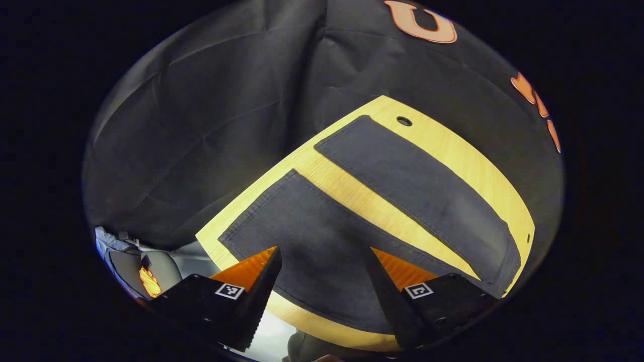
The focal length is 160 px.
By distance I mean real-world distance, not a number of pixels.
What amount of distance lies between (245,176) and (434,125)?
32.38 inches

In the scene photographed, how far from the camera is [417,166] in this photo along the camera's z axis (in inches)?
10.09

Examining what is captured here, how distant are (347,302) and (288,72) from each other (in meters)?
0.73

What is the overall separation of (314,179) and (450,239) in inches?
9.71

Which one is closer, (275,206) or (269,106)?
(275,206)

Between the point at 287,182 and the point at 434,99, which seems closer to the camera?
the point at 287,182

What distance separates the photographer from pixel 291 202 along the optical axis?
0.700 ft

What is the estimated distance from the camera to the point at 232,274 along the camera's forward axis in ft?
0.26

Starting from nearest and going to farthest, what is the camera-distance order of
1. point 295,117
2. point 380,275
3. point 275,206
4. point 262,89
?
point 380,275
point 275,206
point 262,89
point 295,117

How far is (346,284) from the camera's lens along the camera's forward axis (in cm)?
15.6

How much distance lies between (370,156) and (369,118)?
0.13m

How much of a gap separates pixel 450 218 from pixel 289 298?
27.6 centimetres

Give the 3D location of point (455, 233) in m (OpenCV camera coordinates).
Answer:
(0.220, 0.091, 0.186)

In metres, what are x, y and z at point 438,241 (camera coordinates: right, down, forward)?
(0.179, 0.097, 0.184)

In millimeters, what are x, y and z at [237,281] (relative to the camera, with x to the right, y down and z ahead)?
(-52, 68, 72)

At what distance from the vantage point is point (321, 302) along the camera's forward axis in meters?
0.14

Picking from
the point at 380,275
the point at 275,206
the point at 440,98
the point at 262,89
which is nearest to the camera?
the point at 380,275

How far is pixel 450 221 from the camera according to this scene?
0.20 metres

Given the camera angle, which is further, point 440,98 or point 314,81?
point 314,81

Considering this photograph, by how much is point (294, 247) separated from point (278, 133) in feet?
2.04

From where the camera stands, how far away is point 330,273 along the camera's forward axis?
0.17m

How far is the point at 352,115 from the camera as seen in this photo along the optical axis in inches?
12.60

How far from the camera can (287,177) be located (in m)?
0.23
